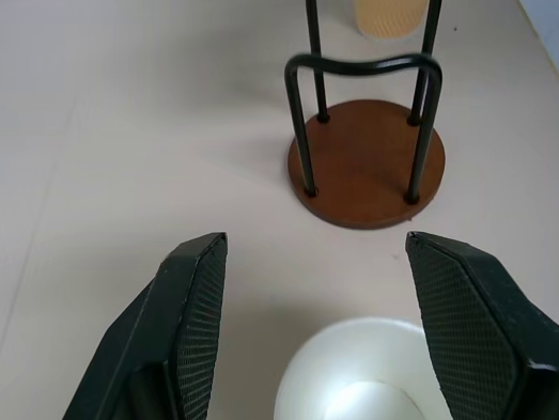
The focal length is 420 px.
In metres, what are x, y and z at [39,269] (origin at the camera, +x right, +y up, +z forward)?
(-0.167, -0.042, 0.287)

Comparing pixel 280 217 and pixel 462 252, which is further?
pixel 280 217

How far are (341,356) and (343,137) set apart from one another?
0.166 meters

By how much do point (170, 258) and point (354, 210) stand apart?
19.9 centimetres

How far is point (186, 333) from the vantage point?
6.6 cm

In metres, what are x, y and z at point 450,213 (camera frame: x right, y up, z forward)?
(0.107, -0.002, 0.265)

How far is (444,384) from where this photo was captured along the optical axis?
0.083 metres

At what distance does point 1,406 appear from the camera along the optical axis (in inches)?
9.60

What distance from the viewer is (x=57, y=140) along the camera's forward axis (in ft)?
1.148

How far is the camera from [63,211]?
1.016 feet

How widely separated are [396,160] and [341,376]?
147mm

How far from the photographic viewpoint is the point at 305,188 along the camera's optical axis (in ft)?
0.888

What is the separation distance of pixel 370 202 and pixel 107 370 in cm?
22.5

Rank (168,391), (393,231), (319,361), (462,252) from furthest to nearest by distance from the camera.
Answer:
(393,231) > (319,361) > (462,252) > (168,391)

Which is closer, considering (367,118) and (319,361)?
(319,361)

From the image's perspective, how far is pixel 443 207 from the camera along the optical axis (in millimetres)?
268

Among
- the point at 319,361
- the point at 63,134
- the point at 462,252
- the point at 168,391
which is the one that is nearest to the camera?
the point at 168,391

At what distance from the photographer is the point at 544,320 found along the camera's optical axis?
65 millimetres

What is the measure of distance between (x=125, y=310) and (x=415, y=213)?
22.4cm

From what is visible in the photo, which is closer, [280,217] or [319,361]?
[319,361]

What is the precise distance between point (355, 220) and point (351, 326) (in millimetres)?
112

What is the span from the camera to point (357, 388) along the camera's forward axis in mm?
211

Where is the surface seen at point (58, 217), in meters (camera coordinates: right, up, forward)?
(-0.164, -0.006, 0.308)
